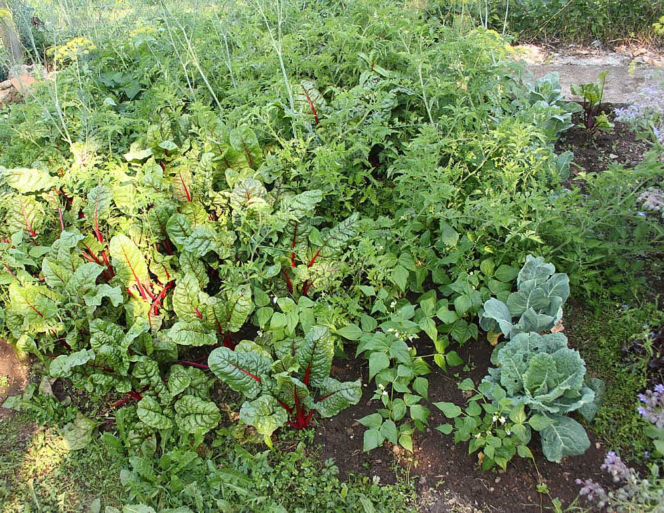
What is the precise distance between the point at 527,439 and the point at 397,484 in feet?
1.90

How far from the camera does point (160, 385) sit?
2.49 m

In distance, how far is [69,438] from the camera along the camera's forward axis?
2.38 metres

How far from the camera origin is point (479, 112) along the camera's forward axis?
9.85 feet

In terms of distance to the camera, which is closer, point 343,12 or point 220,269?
point 220,269

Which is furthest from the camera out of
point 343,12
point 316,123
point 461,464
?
point 343,12

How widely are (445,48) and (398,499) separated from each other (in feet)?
8.33

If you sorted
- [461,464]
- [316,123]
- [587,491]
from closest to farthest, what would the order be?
1. [587,491]
2. [461,464]
3. [316,123]

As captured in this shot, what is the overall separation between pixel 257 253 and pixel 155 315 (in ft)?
2.10

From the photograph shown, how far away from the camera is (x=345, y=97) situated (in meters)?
2.87

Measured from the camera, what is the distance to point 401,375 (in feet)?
7.73

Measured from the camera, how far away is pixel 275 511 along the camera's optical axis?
2078 mm

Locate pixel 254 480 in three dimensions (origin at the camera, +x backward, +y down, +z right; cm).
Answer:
(-221, 97, -34)

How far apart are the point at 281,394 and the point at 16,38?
14.4 ft

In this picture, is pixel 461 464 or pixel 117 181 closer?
pixel 461 464

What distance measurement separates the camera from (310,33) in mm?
3705

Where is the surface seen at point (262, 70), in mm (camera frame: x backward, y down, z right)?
(-3691, -1355, -504)

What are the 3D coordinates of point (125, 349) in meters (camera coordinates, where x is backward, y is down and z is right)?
(-2.46, 0.45, -1.00)

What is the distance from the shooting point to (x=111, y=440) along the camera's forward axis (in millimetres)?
2357

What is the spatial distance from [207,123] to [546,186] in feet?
6.82

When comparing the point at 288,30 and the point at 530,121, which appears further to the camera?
the point at 288,30

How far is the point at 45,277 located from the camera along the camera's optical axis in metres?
2.63

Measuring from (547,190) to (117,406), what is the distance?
2.41 metres
